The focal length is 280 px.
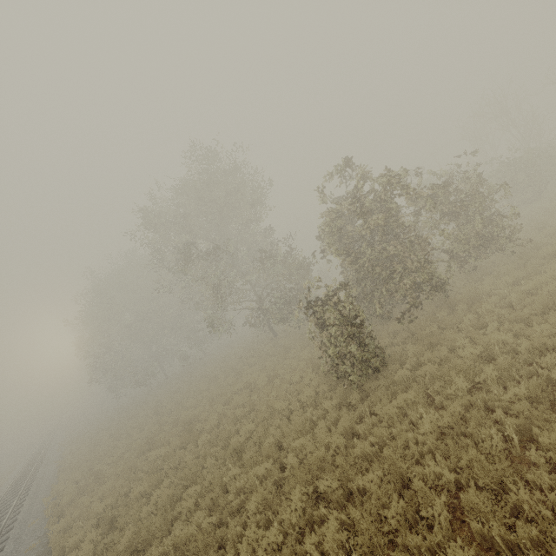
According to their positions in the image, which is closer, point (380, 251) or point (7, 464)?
point (380, 251)

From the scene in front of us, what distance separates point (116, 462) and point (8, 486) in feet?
65.6

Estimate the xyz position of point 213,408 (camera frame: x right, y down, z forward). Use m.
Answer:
(-3.53, 7.13, 15.16)

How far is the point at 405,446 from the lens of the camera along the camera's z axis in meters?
6.51

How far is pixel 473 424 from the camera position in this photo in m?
5.75

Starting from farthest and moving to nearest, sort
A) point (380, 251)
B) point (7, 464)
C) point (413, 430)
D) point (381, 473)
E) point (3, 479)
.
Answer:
point (7, 464), point (3, 479), point (380, 251), point (413, 430), point (381, 473)

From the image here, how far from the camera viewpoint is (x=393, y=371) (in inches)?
374

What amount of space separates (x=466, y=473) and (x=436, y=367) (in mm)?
3458

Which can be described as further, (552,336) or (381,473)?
(552,336)

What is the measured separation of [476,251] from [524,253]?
5.60ft

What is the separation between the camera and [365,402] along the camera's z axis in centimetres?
870

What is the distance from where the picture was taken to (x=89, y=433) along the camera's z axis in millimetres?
29578

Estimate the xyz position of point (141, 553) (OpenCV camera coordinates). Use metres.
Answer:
(-3.77, 7.60, 7.66)

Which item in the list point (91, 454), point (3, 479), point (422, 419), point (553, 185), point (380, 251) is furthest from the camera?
point (3, 479)

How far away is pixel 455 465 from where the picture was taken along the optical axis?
17.3 feet

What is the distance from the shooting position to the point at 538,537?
12.4 feet

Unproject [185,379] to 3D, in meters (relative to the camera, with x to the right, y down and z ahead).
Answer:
(-10.24, 11.21, 30.78)

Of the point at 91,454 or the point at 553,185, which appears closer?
the point at 91,454

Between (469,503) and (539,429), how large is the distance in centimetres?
237
